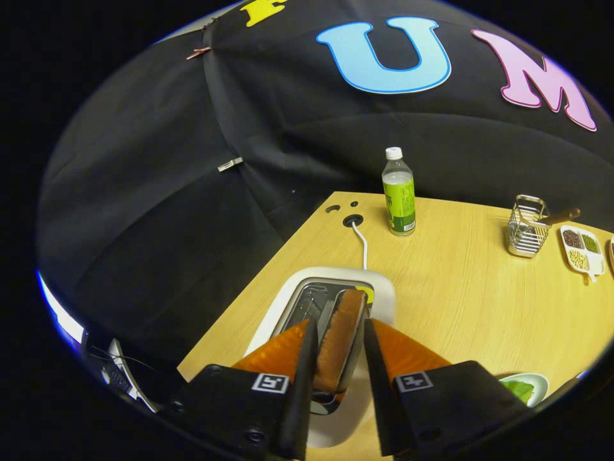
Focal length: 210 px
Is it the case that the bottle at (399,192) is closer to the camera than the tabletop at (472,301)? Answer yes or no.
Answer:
no
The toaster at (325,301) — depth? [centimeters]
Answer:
18.2 centimeters, roughly.
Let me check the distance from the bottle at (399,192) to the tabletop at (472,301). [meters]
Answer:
I get 0.266 meters.
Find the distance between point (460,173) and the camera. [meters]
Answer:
That's 0.417 meters.
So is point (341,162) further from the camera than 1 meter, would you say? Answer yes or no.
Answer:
no
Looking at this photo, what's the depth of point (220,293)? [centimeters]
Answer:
The camera is 70.9 centimeters from point (220,293).
